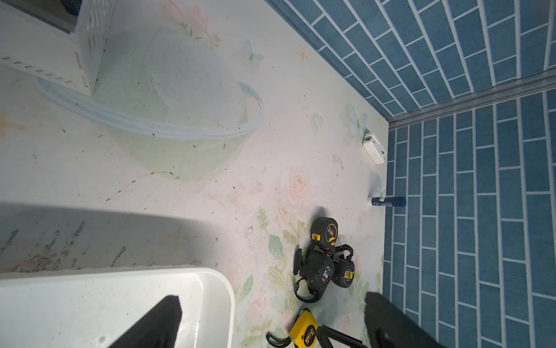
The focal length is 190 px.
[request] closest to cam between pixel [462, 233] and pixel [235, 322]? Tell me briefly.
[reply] The nearer one is pixel [235, 322].
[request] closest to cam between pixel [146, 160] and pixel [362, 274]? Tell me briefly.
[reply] The nearer one is pixel [146, 160].
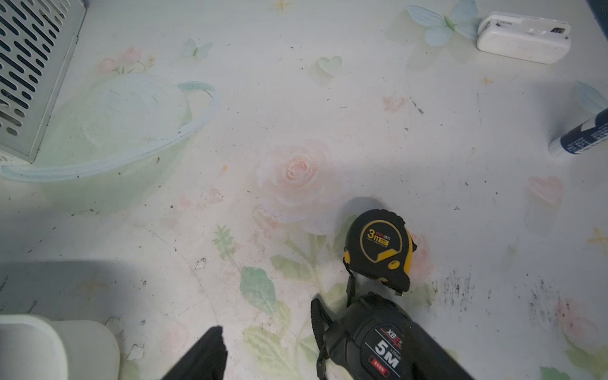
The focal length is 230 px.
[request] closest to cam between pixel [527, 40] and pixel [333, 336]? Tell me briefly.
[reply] The nearer one is pixel [333, 336].
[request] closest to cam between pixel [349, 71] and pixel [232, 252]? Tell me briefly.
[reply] The nearer one is pixel [232, 252].
